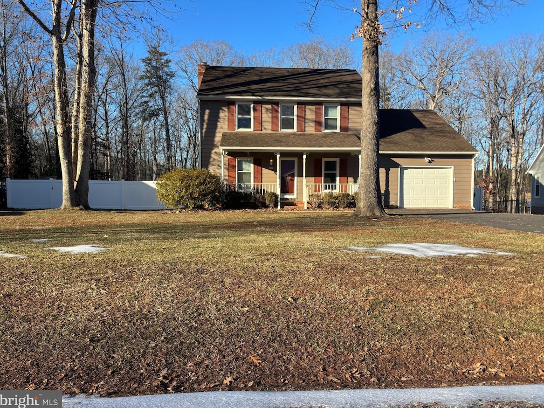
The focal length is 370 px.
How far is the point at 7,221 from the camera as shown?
36.5ft

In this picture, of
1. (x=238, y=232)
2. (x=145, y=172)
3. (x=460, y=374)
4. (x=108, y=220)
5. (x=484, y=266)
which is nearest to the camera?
(x=460, y=374)

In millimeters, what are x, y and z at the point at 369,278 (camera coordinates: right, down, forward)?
(1191, 913, 4505)

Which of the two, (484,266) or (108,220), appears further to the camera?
(108,220)

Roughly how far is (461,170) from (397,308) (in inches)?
671

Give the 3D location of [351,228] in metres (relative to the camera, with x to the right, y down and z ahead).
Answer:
(2.04, 0.62, 9.37)

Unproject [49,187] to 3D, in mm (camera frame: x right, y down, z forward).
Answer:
(-11143, -810, 18368)

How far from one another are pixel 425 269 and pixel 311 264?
1.52 meters

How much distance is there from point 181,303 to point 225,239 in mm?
3613

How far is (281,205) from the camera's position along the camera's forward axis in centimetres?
1735

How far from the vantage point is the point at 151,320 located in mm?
3299

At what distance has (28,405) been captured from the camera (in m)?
2.24

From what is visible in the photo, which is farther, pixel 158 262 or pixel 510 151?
pixel 510 151

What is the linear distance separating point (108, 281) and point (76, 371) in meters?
1.83

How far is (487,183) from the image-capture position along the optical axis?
33581 mm

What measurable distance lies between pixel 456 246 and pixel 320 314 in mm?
4411

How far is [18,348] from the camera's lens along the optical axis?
2801 millimetres

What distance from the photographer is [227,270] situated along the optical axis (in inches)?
188

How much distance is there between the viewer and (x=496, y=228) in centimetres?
957

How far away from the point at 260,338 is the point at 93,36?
16.0 metres

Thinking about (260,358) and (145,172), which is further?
(145,172)

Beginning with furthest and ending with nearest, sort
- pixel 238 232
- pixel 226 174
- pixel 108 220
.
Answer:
pixel 226 174
pixel 108 220
pixel 238 232

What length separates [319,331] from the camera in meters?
3.18
